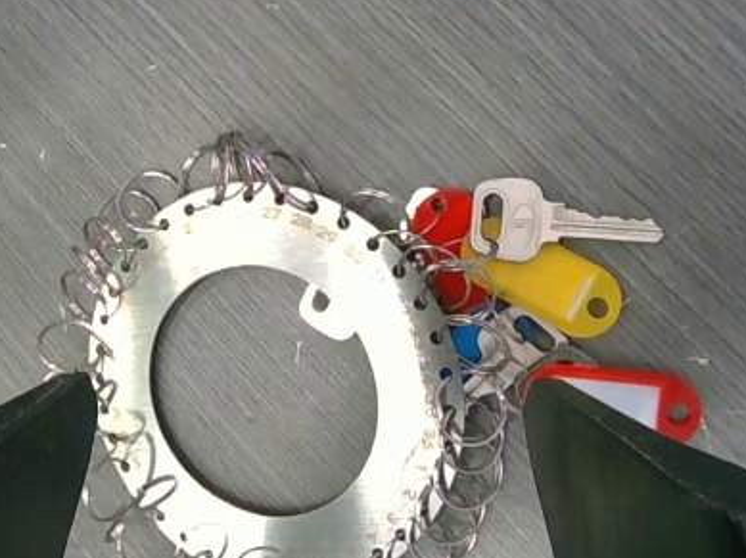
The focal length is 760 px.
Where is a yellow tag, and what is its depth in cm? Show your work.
Pixel: (560, 286)
Edges: (535, 315), (570, 251)
Size in pixels = √((570 - 535)² + (315 - 251)²) = 73 px
Actual size ≈ 2.1 cm
Depth = focal length · actual size / size in pixels = 760 · 2.1 / 73 = 21.9 cm
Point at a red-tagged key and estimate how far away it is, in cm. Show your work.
Pixel: (658, 399)
Edges: (539, 368), (700, 414)
Size in pixels = √((700 - 539)² + (414 - 368)²) = 167 px
Actual size ≈ 4.6 cm
Depth = focal length · actual size / size in pixels = 760 · 4.6 / 167 = 20.9 cm
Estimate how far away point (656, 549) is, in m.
0.09
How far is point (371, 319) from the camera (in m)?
0.23
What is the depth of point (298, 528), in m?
0.26
